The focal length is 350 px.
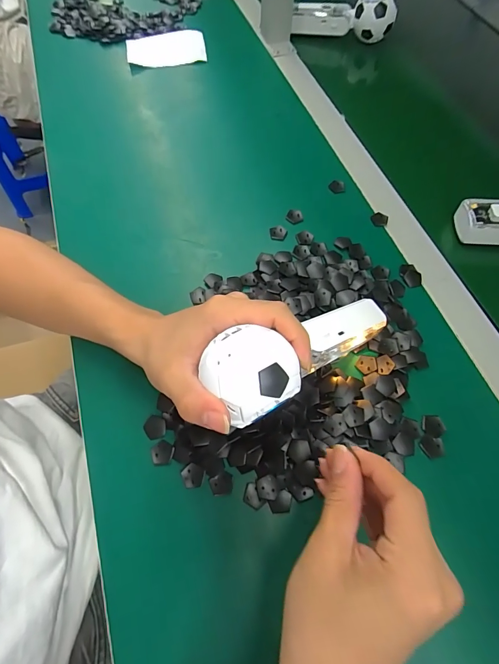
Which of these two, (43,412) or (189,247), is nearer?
(189,247)

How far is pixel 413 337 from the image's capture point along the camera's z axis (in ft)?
1.08

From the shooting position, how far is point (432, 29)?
1.10m

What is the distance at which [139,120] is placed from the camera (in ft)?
1.56

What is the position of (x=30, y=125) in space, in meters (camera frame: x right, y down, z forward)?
(-0.786, -0.743, 1.263)

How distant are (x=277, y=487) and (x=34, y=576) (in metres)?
0.20

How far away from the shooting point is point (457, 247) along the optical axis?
40.2 cm

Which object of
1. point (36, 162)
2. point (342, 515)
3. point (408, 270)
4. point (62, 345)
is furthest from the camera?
point (36, 162)

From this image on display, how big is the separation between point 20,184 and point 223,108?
1.16 meters

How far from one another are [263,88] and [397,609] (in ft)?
1.90

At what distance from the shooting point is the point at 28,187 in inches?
51.15

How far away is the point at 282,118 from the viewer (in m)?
0.47

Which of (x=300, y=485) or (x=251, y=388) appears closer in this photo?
(x=251, y=388)

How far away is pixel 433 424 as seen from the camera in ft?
0.98

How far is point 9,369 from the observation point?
88.4cm

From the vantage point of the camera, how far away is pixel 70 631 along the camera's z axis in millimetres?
334

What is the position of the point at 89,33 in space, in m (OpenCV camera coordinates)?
(-0.257, -0.481, 0.566)

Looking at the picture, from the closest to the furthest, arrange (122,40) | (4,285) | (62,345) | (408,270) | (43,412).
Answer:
(4,285) < (408,270) < (43,412) < (122,40) < (62,345)

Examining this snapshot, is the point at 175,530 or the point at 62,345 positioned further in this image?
the point at 62,345

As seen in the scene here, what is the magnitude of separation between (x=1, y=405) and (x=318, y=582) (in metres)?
0.42

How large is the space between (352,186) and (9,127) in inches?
57.28

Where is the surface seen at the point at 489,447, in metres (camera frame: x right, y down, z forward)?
(0.196, 0.094, 0.287)

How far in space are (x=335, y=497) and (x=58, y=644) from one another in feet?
1.07
